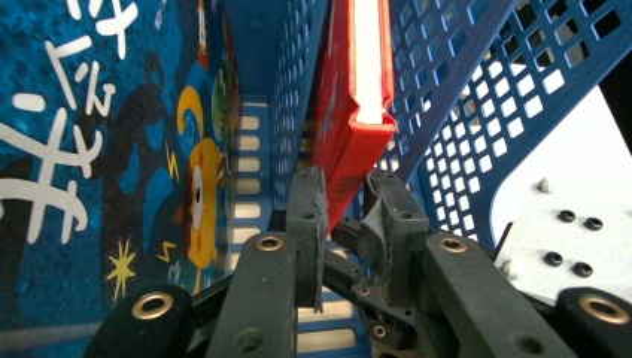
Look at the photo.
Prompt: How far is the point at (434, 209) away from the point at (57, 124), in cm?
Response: They're about 31.8cm apart.

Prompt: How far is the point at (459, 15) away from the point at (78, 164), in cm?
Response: They're about 18.4cm apart.

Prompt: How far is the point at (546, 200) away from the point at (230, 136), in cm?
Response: They're about 22.5cm apart.

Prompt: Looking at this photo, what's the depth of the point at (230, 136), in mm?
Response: Estimated at 273mm.

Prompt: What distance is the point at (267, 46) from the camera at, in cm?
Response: Its depth is about 27.6cm.

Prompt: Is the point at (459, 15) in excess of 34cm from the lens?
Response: no

